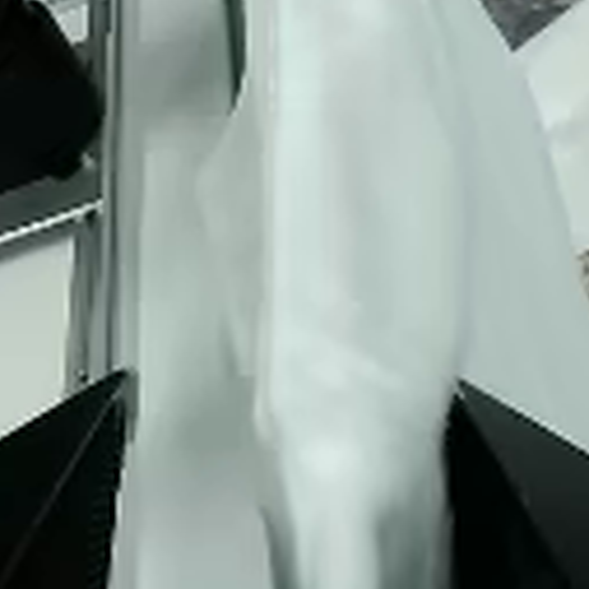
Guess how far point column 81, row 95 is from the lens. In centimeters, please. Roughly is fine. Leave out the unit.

66

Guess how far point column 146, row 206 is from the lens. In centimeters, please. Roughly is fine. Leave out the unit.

63

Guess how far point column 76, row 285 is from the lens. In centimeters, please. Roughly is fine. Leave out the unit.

59

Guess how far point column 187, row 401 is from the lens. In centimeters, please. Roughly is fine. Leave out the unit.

51

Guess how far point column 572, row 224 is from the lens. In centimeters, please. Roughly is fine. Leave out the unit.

48

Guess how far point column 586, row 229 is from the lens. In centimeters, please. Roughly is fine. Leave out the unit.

48

